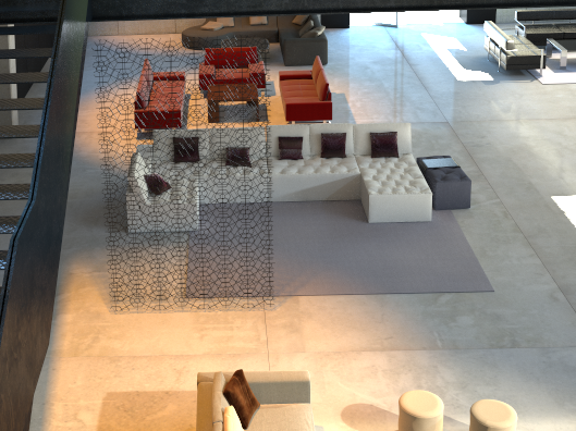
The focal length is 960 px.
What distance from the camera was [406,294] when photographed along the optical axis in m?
11.7

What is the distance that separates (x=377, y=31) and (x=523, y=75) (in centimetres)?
445

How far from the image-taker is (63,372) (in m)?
10.2

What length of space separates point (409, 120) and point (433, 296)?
6.02 m

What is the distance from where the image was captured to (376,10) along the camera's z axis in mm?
9903

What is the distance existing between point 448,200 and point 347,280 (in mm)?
2483

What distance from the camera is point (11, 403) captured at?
6.10 meters

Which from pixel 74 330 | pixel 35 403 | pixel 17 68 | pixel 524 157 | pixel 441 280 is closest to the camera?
pixel 35 403

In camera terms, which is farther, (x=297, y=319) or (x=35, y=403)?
(x=297, y=319)

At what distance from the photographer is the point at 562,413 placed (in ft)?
32.0

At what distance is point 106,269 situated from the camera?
12.2 meters

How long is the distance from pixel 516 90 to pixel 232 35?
260 inches

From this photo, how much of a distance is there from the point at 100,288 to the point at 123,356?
149 cm

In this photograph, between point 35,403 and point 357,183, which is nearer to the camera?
point 35,403

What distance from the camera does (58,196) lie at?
774 cm

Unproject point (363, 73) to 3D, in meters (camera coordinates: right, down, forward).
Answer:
(1.54, -2.90, 19.60)

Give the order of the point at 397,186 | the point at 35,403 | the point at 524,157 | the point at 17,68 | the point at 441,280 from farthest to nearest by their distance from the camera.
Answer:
the point at 17,68 → the point at 524,157 → the point at 397,186 → the point at 441,280 → the point at 35,403

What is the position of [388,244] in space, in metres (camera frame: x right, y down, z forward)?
(1.29, 0.35, 12.81)

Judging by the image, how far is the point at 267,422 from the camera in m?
8.89

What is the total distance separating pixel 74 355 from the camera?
34.4 feet

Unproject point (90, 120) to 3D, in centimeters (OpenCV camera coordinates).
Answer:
(-359, -171, 1717)

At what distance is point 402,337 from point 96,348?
3322 mm
